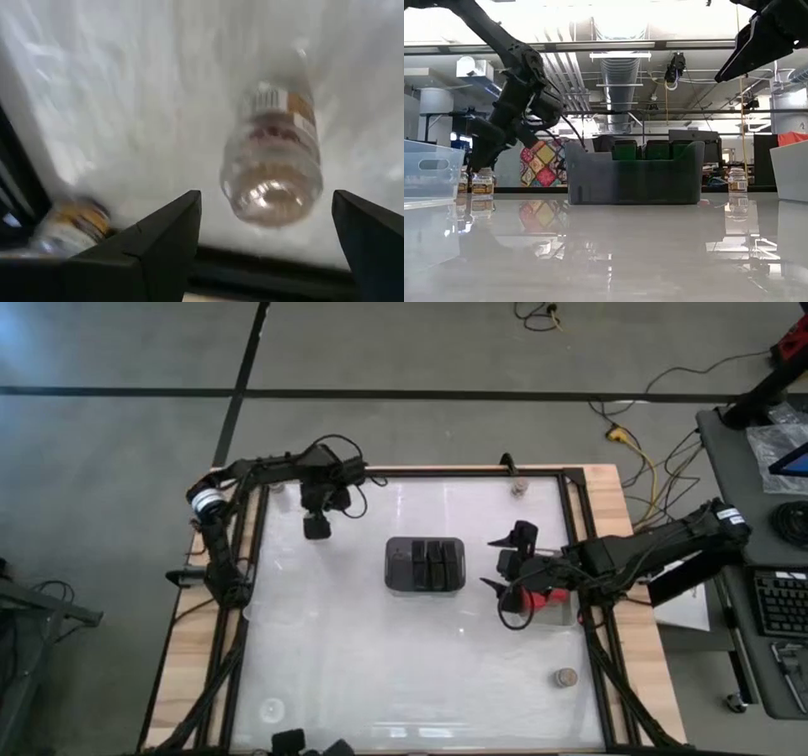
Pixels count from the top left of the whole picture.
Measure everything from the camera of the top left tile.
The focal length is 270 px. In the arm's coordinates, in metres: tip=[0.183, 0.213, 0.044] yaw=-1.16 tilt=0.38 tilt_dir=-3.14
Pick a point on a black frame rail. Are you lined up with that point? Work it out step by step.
Black frame rail: at (5, 159)
Spot straight below the gripper: (268, 201)
Offset right in the image ~ -0.176 m
Offset up in the image ~ -0.031 m (measured in the arm's xy plane; from this camera angle, the point appears above the landing spot)
Image right, in the arm's axes = (cos(yaw), sin(yaw)) = (cos(-1.16), sin(-1.16)) = (0.399, -0.917)
Image up, in the arm's axes = (-sin(yaw), cos(yaw)) = (0.917, 0.399)
Move = offset right * image right + offset up * image up = -0.176 * (0.399, -0.917) + (-0.031) * (0.917, 0.399) = (-0.099, 0.149) m
New position = tip + move = (0.183, 0.213) + (-0.099, 0.149) = (0.084, 0.362) m
Distance to move = sqrt((-0.099)**2 + 0.149**2) = 0.179 m
Lined up (within 0.02 m)? 0.179 >= 0.02, so no
